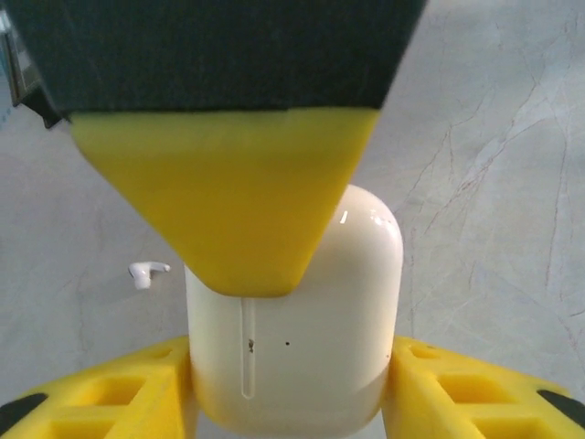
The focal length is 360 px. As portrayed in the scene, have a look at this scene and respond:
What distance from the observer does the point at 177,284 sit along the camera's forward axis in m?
0.281

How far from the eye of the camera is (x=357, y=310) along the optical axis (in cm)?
6.5

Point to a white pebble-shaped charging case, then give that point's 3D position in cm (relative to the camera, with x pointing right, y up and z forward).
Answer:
(302, 310), at (0.3, -1.6, 6.5)

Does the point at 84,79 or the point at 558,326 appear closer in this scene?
the point at 84,79

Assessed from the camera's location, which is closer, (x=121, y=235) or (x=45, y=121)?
(x=121, y=235)

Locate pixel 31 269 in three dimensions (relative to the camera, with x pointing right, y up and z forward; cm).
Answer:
(-24.8, -4.7, 34.4)

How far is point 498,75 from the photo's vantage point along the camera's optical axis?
25.9cm

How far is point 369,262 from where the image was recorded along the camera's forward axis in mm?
63

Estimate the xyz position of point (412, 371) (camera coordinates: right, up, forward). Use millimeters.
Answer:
(23, -27, 64)

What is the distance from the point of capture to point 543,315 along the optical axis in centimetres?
19.4

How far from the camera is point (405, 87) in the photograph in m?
0.282

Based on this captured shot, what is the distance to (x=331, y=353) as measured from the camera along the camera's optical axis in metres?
0.066

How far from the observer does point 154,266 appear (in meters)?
0.290

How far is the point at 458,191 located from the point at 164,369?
222 millimetres

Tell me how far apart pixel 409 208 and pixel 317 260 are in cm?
19.5

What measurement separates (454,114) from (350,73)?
262mm

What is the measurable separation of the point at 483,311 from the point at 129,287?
260 millimetres

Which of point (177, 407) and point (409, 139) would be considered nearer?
point (177, 407)
